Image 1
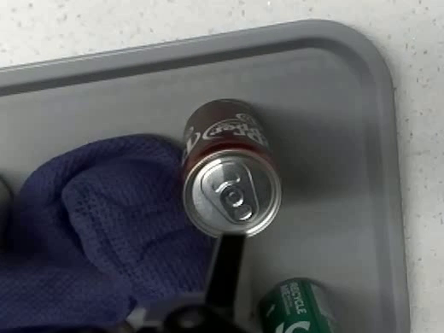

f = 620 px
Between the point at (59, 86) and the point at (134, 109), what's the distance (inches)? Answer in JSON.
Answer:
{"value_in": 2}
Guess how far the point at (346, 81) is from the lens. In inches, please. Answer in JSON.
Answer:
{"value_in": 17}
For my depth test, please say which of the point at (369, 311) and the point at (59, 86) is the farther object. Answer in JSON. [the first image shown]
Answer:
{"value": "point at (369, 311)"}
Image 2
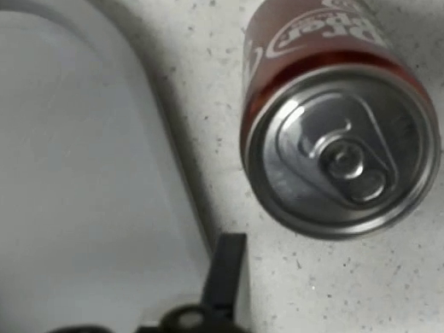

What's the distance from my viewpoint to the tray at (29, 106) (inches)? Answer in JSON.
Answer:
{"value_in": 11}
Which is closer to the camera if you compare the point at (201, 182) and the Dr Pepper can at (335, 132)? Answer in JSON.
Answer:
{"value": "Dr Pepper can at (335, 132)"}
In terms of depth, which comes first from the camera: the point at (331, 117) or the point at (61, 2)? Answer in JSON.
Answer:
{"value": "point at (331, 117)"}
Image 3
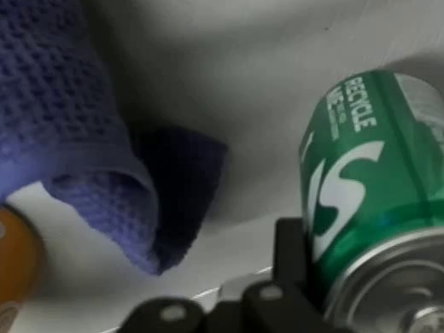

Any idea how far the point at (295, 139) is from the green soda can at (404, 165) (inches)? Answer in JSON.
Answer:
{"value_in": 4}
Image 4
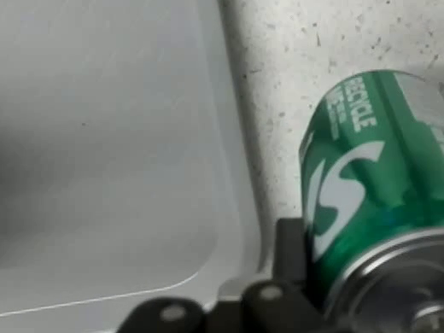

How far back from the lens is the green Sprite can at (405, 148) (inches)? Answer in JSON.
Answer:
{"value_in": 6}
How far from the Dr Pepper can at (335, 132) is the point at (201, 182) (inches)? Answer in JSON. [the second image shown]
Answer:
{"value_in": 6}
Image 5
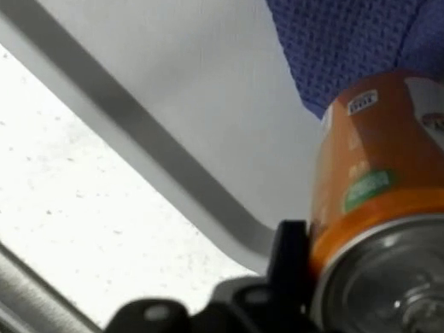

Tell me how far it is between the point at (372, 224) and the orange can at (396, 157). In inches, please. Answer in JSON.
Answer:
{"value_in": 1}
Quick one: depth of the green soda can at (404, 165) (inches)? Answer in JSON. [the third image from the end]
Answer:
{"value_in": 6}
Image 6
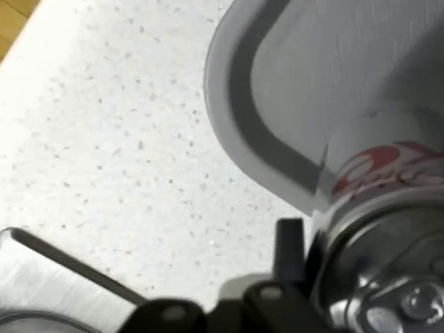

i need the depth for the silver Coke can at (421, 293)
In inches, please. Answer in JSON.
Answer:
{"value_in": 5}
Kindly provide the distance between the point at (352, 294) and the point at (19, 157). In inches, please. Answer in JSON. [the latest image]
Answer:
{"value_in": 9}
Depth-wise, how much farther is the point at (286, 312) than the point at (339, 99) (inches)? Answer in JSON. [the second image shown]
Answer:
{"value_in": 7}
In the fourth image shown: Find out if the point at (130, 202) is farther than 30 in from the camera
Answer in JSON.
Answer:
{"value": false}
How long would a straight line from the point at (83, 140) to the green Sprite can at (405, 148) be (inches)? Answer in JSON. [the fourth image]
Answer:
{"value_in": 7}
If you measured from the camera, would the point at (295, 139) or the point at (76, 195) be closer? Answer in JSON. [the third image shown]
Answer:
{"value": "point at (76, 195)"}
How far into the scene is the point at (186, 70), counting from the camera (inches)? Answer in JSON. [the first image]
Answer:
{"value_in": 17}
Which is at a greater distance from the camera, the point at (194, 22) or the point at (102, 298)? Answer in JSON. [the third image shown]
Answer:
{"value": "point at (102, 298)"}
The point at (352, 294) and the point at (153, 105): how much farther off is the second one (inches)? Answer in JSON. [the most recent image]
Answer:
{"value_in": 7}
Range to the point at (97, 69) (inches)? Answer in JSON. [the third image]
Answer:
{"value_in": 7}
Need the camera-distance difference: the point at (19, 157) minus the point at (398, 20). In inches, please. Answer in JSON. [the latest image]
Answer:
{"value_in": 2}
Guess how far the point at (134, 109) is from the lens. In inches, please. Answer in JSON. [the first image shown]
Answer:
{"value_in": 17}
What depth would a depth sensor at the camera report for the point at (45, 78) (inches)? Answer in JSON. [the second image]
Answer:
{"value_in": 11}
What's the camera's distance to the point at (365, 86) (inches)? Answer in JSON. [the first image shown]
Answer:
{"value_in": 17}
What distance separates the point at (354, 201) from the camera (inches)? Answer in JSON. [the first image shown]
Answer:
{"value_in": 18}
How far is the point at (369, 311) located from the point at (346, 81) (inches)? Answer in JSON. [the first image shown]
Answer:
{"value_in": 8}
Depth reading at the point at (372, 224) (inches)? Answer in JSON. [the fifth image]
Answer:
{"value_in": 5}
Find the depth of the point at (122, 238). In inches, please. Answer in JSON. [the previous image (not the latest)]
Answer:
{"value_in": 14}
